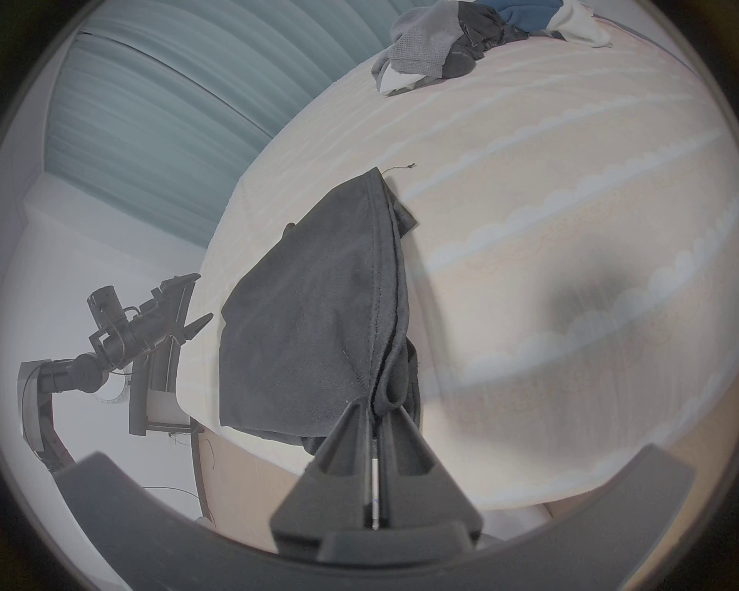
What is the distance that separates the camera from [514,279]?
98mm

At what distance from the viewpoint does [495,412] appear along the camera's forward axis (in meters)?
0.083

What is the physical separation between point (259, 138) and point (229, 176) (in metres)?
0.448

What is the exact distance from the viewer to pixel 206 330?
1.413 feet

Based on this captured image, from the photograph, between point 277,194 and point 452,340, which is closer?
point 452,340

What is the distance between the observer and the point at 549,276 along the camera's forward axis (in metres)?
0.086

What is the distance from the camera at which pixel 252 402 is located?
0.584 ft

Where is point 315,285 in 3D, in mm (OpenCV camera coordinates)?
(-48, -9, 175)

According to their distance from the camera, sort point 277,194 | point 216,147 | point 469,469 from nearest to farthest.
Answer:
1. point 469,469
2. point 277,194
3. point 216,147

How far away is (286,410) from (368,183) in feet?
0.690

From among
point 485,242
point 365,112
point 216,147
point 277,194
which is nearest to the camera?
point 485,242

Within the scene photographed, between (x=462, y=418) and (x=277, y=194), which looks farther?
(x=277, y=194)

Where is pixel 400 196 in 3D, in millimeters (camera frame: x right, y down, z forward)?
(29, -91, 169)

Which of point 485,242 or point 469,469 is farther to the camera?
point 485,242

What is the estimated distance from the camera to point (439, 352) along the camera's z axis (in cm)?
11.1

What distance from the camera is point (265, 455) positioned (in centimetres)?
17.8

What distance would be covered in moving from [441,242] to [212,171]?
2031mm

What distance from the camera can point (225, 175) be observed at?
1308 millimetres

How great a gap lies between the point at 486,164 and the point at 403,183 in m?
0.075

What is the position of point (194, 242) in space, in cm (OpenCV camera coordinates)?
(-207.7, -63.6, 185.1)

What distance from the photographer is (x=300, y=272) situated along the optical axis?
0.641ft

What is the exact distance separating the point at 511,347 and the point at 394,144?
238 mm

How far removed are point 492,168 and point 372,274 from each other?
0.126 metres
